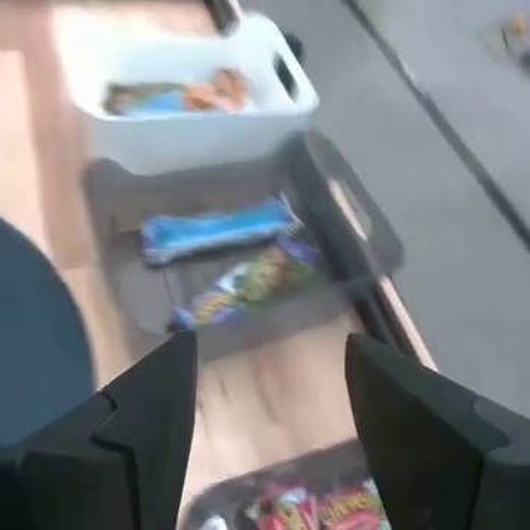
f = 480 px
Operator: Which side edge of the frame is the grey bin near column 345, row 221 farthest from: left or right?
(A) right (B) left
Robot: (B) left
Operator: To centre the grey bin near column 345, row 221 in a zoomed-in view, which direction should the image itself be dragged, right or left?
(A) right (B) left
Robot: (B) left
